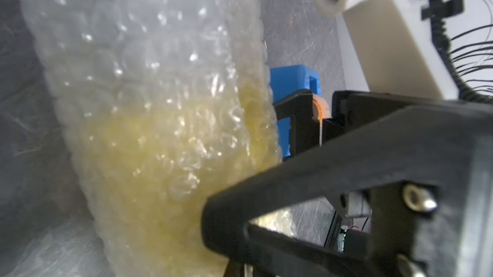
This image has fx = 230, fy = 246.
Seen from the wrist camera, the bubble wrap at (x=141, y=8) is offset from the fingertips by 2.7 centimeters to the left.
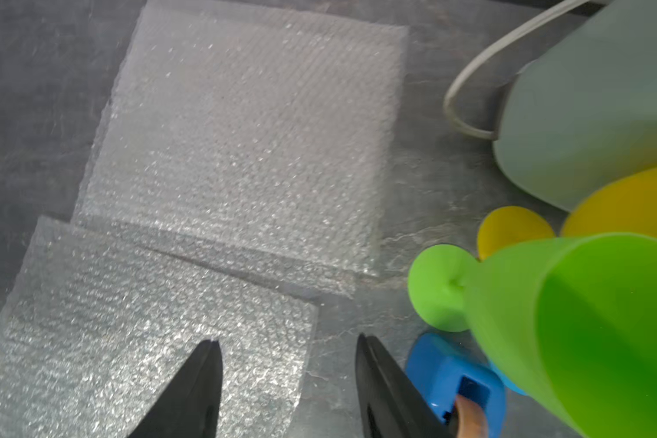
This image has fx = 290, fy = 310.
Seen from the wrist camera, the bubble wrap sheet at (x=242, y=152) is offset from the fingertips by 5.1 centimeters to the left.
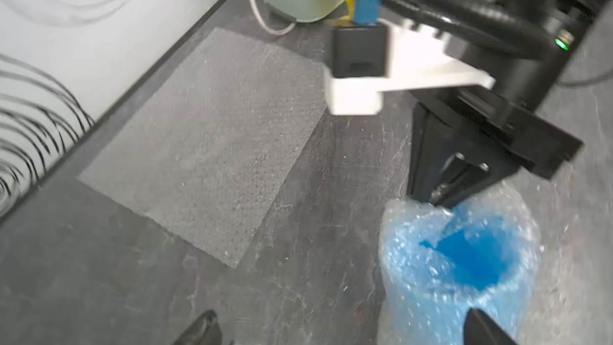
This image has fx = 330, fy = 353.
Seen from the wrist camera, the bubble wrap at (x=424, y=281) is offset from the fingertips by 4.7 centimeters to the right.
